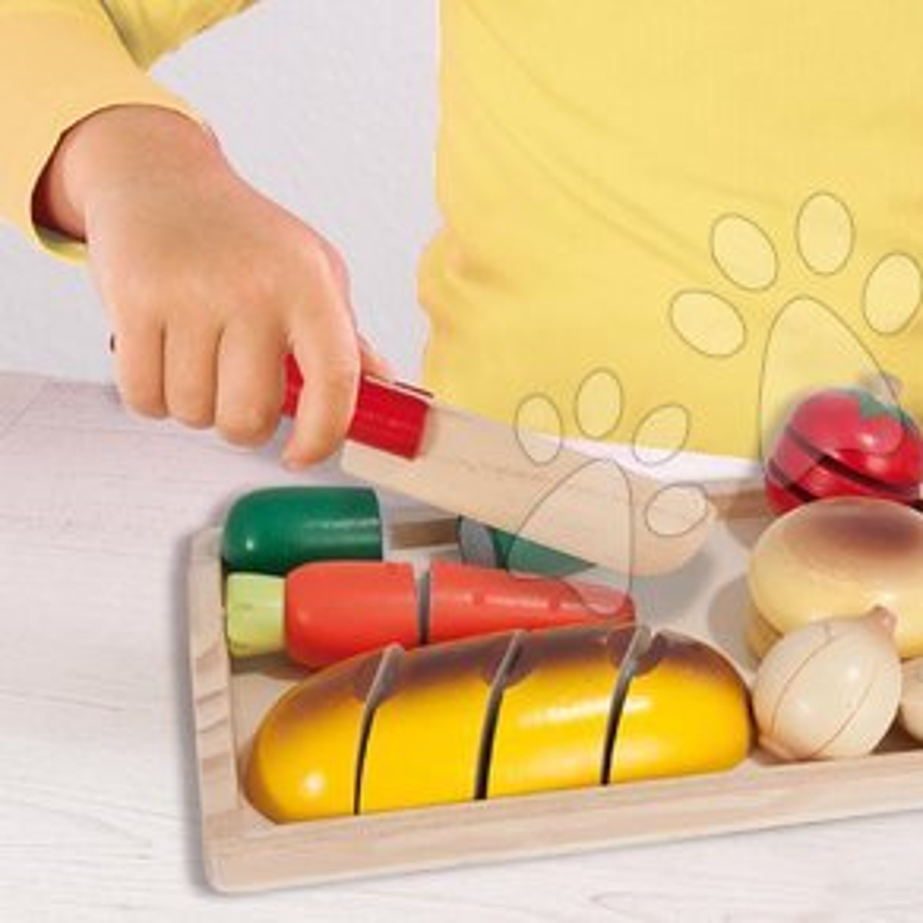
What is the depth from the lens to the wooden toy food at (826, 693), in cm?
97.1
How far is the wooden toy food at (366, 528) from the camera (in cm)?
106.0
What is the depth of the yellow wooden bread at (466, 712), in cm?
95.4
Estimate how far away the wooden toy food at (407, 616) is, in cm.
101.4
